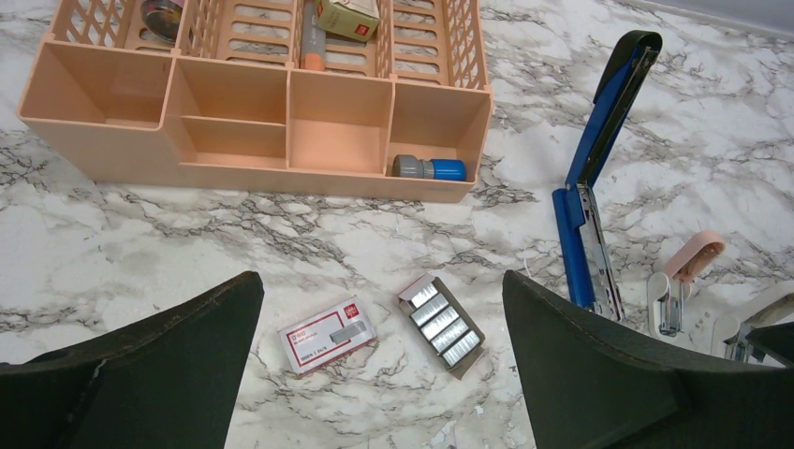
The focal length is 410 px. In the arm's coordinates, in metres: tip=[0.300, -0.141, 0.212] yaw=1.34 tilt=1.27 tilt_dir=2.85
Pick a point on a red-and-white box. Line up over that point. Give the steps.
Red-and-white box: at (337, 331)
Where the gripper would land: (340, 341)
Gap right in the picture ≈ -0.003 m
Gap up in the picture ≈ 0.008 m
Picture right, in the arm's axes = (cos(yaw), sin(yaw)) = (cos(1.34), sin(1.34)) = (0.229, 0.973)
Picture up, in the arm's axes = (-sin(yaw), cos(yaw)) = (-0.973, 0.229)
Move = gap right × picture right + gap up × picture up = -0.003 × (0.229, 0.973) + 0.008 × (-0.973, 0.229) = (-0.008, -0.001) m
Target = tip + move = (0.300, -0.141) + (-0.008, -0.001) = (0.292, -0.142) m
Length of the move = √((-0.008)² + (-0.001)²) = 0.008 m
Lined up already (within 0.02 m)? 0.008 < 0.02, so yes
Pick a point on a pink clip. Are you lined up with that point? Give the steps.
Pink clip: at (704, 247)
Where the gripper would land: (340, 341)
Gap right in the picture ≈ 0.313 m
Gap up in the picture ≈ 0.081 m
Picture right, in the arm's axes = (cos(yaw), sin(yaw)) = (cos(1.34), sin(1.34)) = (0.229, 0.973)
Picture up, in the arm's axes = (-sin(yaw), cos(yaw)) = (-0.973, 0.229)
Move = gap right × picture right + gap up × picture up = 0.313 × (0.229, 0.973) + 0.081 × (-0.973, 0.229) = (-0.007, 0.323) m
Target = tip + move = (0.300, -0.141) + (-0.007, 0.323) = (0.293, 0.182) m
Length of the move = √((-0.007)² + 0.323²) = 0.323 m
Lined up (within 0.02 m)? 0.323 ≥ 0.02, so no
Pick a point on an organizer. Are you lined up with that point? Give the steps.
Organizer: at (139, 136)
Where the gripper would land: (340, 341)
Gap right in the picture ≈ -0.149 m
Gap up in the picture ≈ 0.124 m
Picture right, in the arm's axes = (cos(yaw), sin(yaw)) = (cos(1.34), sin(1.34)) = (0.229, 0.973)
Picture up, in the arm's axes = (-sin(yaw), cos(yaw)) = (-0.973, 0.229)
Move = gap right × picture right + gap up × picture up = -0.149 × (0.229, 0.973) + 0.124 × (-0.973, 0.229) = (-0.155, -0.117) m
Target = tip + move = (0.300, -0.141) + (-0.155, -0.117) = (0.145, -0.258) m
Length of the move = √((-0.155)² + (-0.117)²) = 0.194 m
Lined up (within 0.02 m)? 0.194 ≥ 0.02, so no
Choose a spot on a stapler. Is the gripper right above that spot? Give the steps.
Stapler: at (635, 53)
Where the gripper would land: (340, 341)
Gap right in the picture ≈ 0.211 m
Gap up in the picture ≈ 0.212 m
Picture right, in the arm's axes = (cos(yaw), sin(yaw)) = (cos(1.34), sin(1.34)) = (0.229, 0.973)
Picture up, in the arm's axes = (-sin(yaw), cos(yaw)) = (-0.973, 0.229)
Move = gap right × picture right + gap up × picture up = 0.211 × (0.229, 0.973) + 0.212 × (-0.973, 0.229) = (-0.158, 0.254) m
Target = tip + move = (0.300, -0.141) + (-0.158, 0.254) = (0.142, 0.113) m
Length of the move = √((-0.158)² + 0.254²) = 0.299 m
Lined up (within 0.02 m)? 0.299 ≥ 0.02, so no
